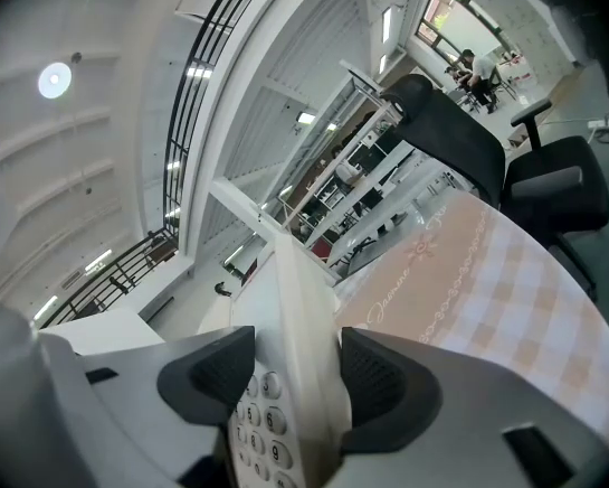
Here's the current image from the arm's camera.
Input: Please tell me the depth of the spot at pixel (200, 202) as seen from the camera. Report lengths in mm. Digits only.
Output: 2419
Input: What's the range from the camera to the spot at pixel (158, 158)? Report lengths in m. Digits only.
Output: 4.08
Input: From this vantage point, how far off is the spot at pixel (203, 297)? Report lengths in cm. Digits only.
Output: 435
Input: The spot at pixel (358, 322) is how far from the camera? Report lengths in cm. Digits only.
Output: 42
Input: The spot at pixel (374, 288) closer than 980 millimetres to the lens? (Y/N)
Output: Y
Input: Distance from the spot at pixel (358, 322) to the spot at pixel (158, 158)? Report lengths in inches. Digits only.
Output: 268
